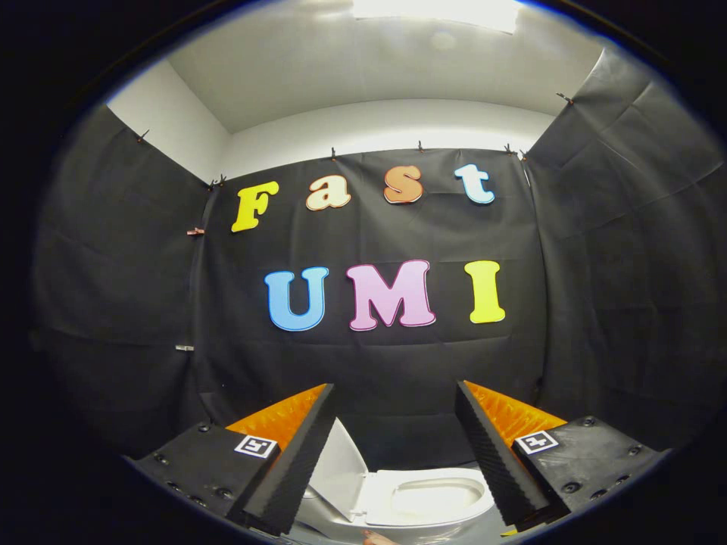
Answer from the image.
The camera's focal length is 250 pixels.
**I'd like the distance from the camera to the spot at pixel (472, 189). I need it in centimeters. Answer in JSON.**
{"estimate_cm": 115.8}

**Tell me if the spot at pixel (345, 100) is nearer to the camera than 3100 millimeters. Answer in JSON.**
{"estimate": true}

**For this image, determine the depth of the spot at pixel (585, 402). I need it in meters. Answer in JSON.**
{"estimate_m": 0.558}

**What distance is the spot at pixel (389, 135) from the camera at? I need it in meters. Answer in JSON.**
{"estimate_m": 1.644}

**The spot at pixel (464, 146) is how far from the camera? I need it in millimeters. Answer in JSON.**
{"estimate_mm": 1375}

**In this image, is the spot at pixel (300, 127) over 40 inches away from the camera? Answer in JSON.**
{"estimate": true}

